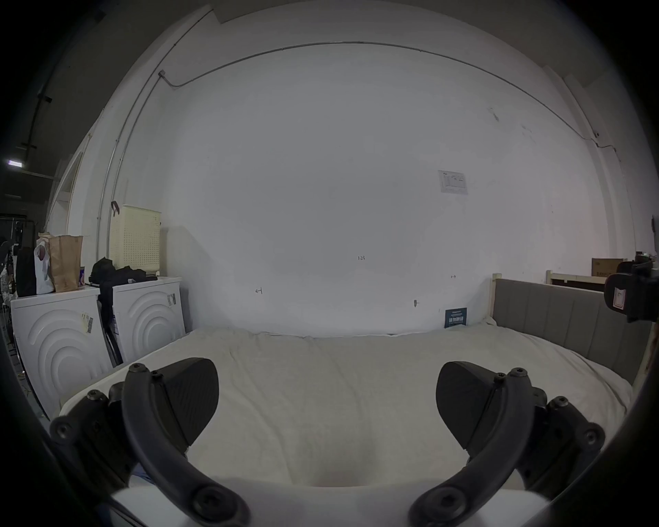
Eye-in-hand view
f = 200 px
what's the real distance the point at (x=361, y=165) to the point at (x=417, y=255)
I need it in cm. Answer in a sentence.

A straight line from the point at (x=361, y=165) to the point at (x=417, y=255) would be 66 cm long.

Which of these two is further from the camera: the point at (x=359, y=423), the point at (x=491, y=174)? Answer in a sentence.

In this photo, of the point at (x=359, y=423) and the point at (x=491, y=174), the more distant one is the point at (x=491, y=174).

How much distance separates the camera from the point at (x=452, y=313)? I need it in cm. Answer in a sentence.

The image puts the point at (x=452, y=313) at a depth of 110 cm.

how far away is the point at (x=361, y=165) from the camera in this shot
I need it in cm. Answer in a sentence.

The distance from the camera to the point at (x=361, y=165) comes out to 112 cm.

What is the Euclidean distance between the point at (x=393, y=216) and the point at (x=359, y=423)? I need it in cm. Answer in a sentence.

Taking depth into account, the point at (x=393, y=216) and the point at (x=359, y=423) are 106 cm apart.

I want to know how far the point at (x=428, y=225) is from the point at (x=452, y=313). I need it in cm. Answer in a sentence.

Measured point to point, the point at (x=428, y=225) and the point at (x=452, y=313) are 60 cm apart.

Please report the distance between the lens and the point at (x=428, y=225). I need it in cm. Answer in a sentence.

The camera depth at the point at (x=428, y=225) is 111 cm.

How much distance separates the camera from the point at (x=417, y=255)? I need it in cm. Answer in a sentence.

In camera coordinates, the point at (x=417, y=255) has a depth of 112 cm.

